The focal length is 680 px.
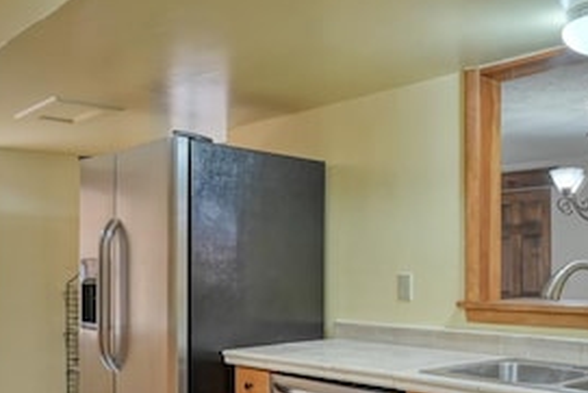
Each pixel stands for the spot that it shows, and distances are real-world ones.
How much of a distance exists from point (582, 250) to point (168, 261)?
4.66 meters

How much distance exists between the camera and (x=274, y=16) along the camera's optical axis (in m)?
2.19

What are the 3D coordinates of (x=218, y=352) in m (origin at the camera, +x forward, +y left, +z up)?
(2.79, 0.31, -0.65)

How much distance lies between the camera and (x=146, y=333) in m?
2.82

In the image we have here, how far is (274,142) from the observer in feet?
12.2

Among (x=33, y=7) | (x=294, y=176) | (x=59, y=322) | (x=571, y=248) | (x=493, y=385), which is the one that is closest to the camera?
(x=493, y=385)

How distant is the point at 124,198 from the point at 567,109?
8.85ft

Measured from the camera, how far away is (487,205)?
2743 millimetres

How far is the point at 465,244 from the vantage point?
2741 millimetres

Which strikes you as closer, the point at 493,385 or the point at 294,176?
the point at 493,385

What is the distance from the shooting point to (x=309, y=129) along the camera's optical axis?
138 inches

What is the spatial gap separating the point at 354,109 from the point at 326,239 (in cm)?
63

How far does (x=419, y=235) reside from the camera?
292 centimetres

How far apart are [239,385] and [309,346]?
1.19ft

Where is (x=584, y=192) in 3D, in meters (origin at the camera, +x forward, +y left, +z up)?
(6.01, -2.59, 0.03)

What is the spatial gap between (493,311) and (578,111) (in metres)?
2.09

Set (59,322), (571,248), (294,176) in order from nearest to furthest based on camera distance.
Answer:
(294,176) → (59,322) → (571,248)

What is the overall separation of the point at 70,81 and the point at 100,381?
52.6 inches

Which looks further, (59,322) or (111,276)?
(59,322)

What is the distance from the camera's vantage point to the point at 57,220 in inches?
183

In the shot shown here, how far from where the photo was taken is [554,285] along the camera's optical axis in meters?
2.20

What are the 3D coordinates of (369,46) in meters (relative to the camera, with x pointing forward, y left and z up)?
(2.48, -0.27, 0.52)

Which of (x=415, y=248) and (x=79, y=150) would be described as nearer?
(x=415, y=248)
